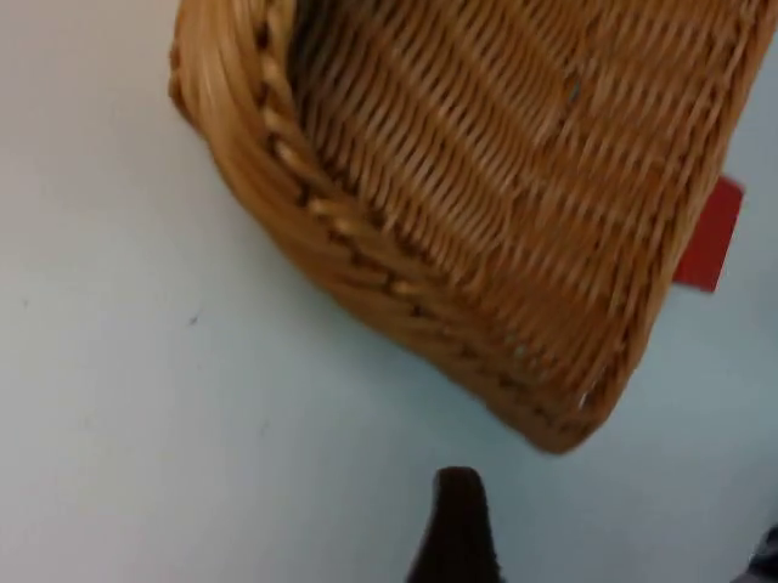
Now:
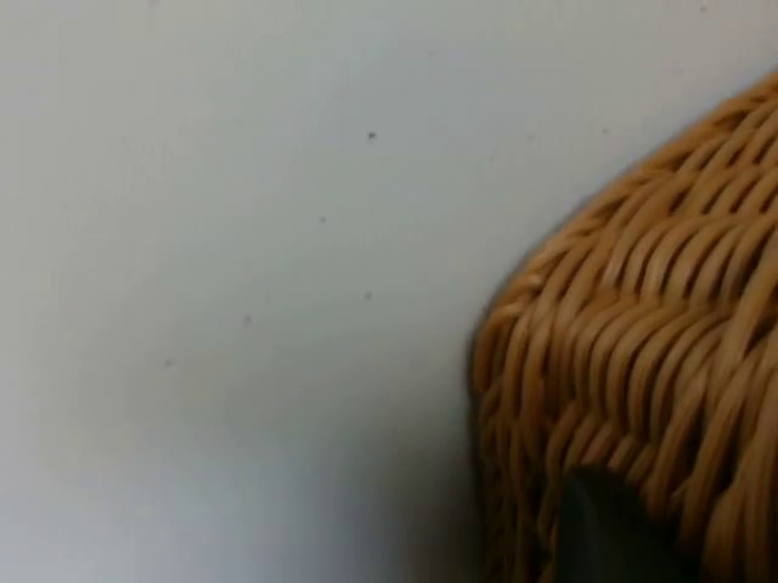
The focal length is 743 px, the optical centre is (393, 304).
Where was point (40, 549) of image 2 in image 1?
out of view
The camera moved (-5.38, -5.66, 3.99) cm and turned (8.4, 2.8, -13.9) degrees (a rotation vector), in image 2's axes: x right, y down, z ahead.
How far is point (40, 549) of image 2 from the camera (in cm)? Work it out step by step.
Same point in image 1: out of view, so can't triangulate
Estimated depth ≈ 10.8 cm
